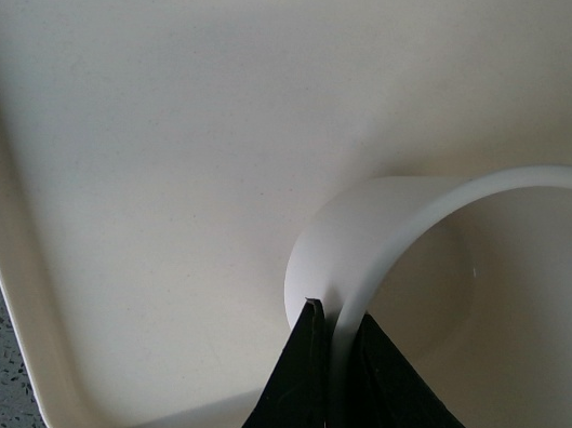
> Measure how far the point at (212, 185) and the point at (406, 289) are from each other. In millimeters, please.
91
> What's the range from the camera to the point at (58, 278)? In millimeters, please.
177
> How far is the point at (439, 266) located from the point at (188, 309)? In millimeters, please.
107
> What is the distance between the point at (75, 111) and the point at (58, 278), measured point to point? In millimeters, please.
68
